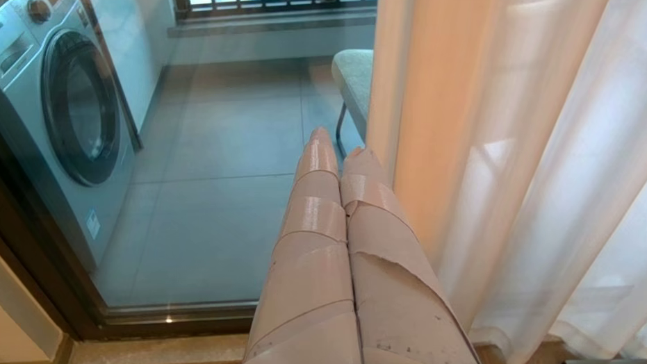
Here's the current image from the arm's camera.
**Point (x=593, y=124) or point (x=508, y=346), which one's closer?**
point (x=593, y=124)

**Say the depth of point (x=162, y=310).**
approx. 1286 mm

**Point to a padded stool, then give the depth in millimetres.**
(x=353, y=78), 789 mm

